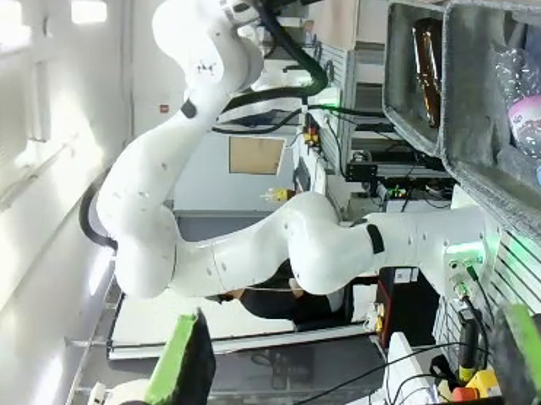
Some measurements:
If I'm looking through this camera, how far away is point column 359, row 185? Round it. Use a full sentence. The distance from the camera to point column 359, row 185 is 279cm.
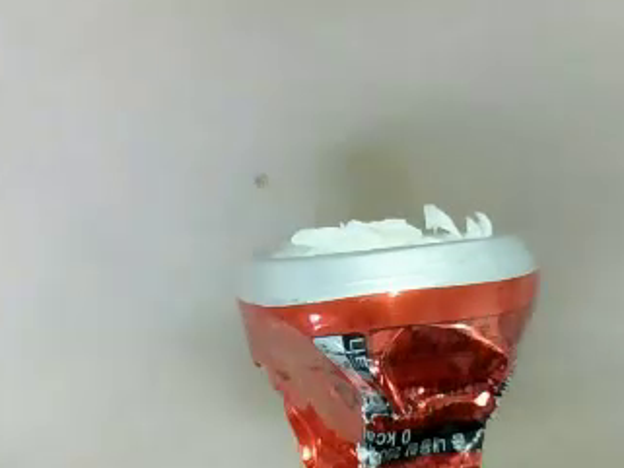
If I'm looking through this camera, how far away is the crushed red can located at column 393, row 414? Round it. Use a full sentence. The distance from the camera to the crushed red can located at column 393, row 414 is 10cm.
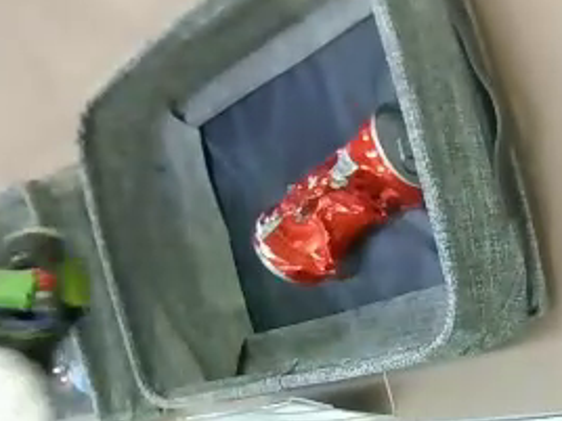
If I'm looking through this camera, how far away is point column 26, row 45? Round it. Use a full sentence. The distance from the camera to point column 26, row 45 is 80cm.
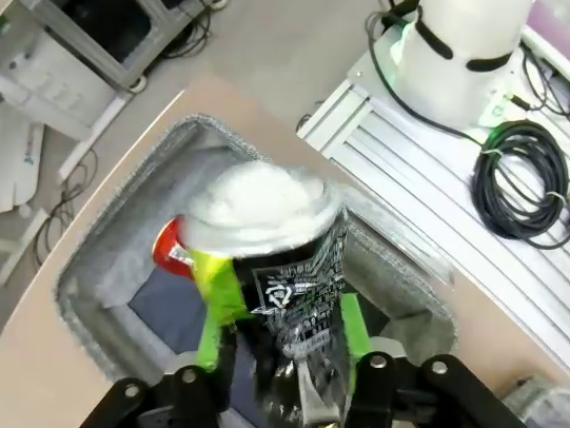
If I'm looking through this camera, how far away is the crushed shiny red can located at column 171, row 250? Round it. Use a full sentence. The distance from the camera to the crushed shiny red can located at column 171, row 250 is 32cm.
